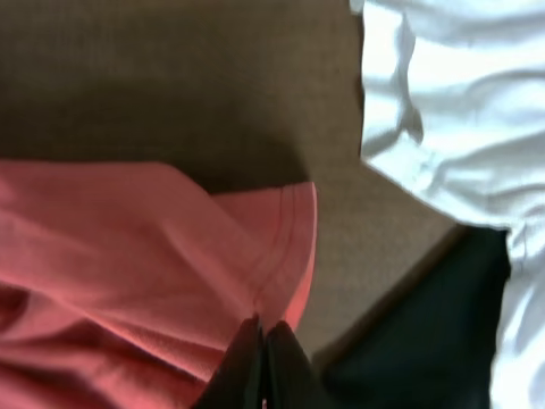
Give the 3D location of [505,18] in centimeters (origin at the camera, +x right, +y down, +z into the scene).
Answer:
(9.6, -7.6, 15.2)

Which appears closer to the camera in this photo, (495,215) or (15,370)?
(495,215)

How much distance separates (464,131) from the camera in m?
0.16

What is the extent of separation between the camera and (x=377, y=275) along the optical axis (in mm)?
181

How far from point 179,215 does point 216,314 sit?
0.167 ft

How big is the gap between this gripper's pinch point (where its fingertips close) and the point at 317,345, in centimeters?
10.6

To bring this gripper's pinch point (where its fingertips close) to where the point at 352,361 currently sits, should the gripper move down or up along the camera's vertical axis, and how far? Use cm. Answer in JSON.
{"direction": "down", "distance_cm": 4.3}

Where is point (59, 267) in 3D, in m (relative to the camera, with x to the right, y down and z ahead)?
(-0.112, 0.033, 0.190)

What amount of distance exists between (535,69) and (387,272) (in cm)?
10.5

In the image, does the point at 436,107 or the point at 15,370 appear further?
the point at 15,370

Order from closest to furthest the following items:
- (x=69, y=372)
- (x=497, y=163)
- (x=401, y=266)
(x=497, y=163) → (x=401, y=266) → (x=69, y=372)

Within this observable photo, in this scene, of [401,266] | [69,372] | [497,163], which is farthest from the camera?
[69,372]

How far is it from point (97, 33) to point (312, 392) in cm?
21.2

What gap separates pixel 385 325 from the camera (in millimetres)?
178

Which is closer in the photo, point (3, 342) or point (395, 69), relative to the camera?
point (395, 69)

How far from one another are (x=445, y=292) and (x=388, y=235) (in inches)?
1.40

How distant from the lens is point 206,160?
192 mm

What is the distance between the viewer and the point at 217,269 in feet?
0.57

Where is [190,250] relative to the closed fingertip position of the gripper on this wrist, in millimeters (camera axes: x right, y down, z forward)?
(-37, -12, 83)

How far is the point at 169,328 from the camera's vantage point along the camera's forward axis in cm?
18.2

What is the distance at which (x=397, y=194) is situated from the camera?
0.17 metres

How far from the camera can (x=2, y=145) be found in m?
0.22

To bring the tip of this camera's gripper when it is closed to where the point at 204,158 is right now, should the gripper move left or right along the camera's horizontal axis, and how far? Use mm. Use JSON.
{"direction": "left", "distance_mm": 33}

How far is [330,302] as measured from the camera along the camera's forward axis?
0.612 feet

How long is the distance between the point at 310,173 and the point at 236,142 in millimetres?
41

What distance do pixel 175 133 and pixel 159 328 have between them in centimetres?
10.0

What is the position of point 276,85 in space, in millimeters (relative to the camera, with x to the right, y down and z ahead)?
(2, -58, 181)
